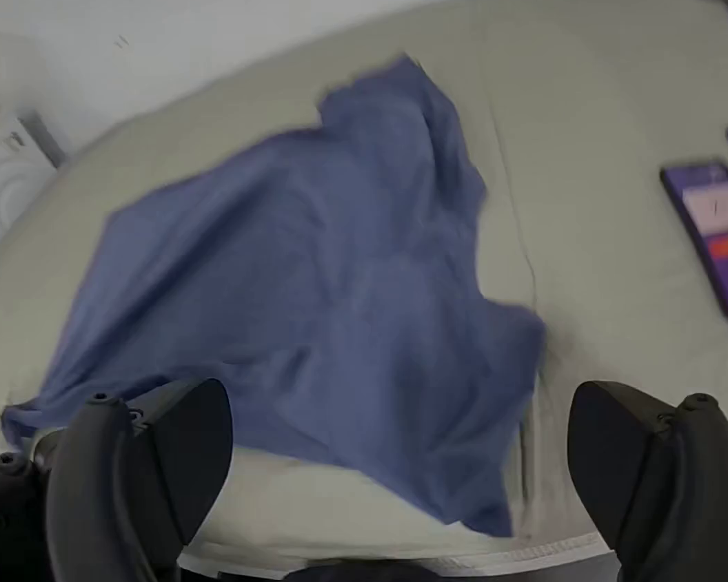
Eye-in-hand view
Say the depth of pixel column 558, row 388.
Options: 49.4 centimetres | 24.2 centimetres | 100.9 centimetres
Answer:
24.2 centimetres
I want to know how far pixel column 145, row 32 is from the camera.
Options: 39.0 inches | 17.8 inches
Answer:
39.0 inches
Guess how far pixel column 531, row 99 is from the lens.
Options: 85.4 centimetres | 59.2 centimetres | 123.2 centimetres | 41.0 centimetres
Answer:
41.0 centimetres
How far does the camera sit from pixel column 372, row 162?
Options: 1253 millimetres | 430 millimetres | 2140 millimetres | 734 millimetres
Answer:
430 millimetres
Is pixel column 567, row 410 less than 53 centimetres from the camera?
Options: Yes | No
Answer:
Yes
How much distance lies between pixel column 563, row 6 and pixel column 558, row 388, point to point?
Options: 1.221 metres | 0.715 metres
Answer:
0.715 metres
